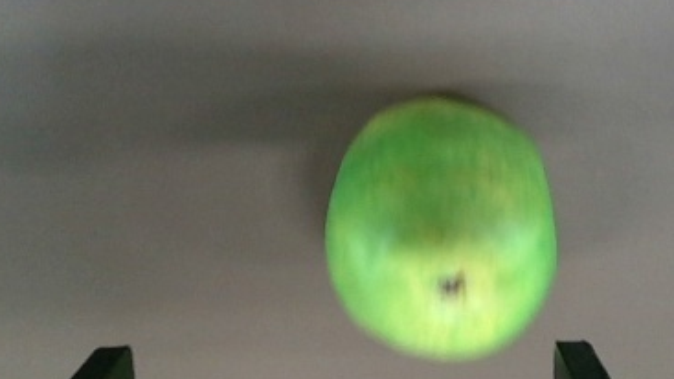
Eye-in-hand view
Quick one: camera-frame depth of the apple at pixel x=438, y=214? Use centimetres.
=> 20.9 centimetres.
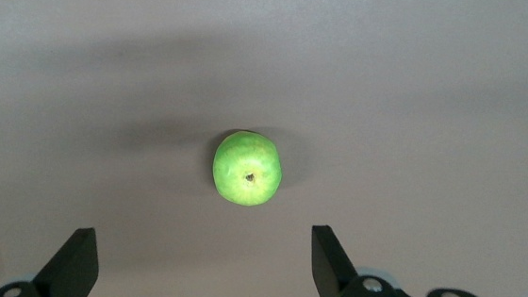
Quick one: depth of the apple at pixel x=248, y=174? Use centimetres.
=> 37.9 centimetres.
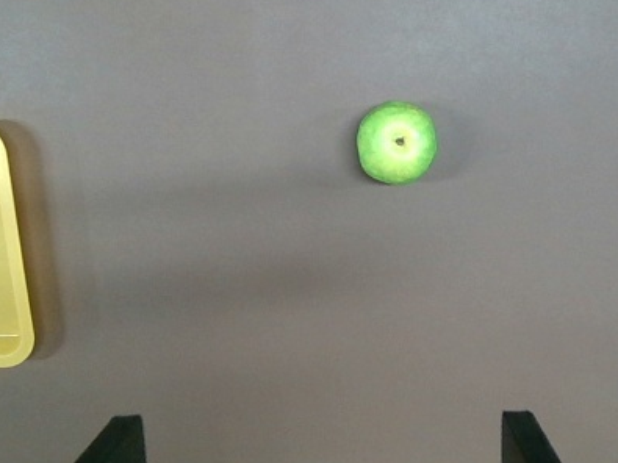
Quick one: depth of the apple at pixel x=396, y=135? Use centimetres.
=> 54.7 centimetres.
